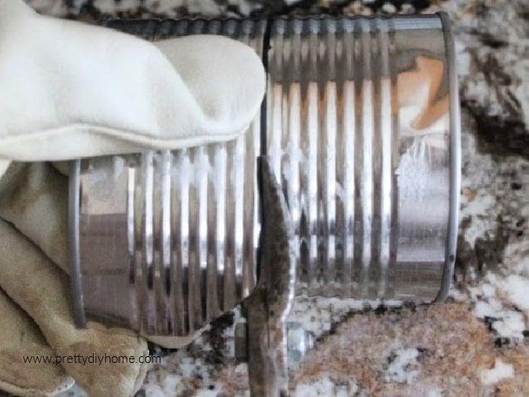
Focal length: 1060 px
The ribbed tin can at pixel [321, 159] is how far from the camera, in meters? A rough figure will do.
0.29

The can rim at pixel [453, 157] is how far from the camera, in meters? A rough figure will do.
0.29

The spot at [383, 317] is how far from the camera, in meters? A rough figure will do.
0.35

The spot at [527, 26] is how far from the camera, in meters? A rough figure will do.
0.35

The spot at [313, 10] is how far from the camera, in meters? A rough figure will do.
0.35

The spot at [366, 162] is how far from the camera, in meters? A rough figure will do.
0.29

